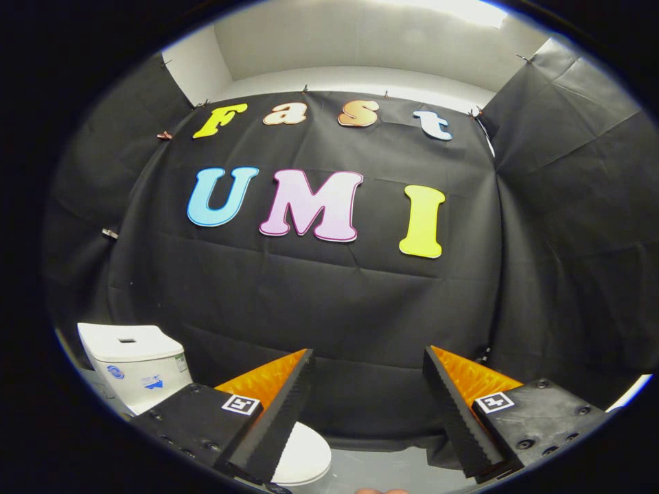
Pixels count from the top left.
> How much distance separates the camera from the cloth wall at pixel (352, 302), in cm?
Around 68 centimetres
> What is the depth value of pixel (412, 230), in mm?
Around 739 millimetres
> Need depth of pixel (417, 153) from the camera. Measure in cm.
Around 83 centimetres
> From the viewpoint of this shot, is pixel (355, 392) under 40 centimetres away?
No
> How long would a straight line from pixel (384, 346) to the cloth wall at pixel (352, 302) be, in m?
Around 0.20 metres
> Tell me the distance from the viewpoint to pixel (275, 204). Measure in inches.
Around 31 inches
